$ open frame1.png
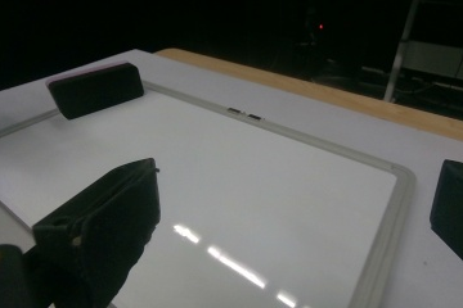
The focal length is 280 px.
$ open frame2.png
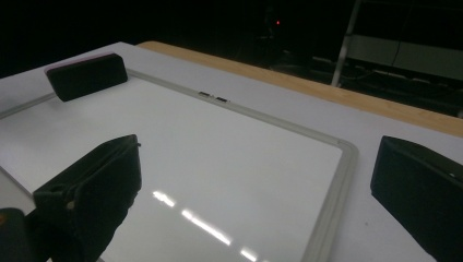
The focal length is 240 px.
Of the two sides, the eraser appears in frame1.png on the left.
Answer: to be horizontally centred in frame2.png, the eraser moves right.
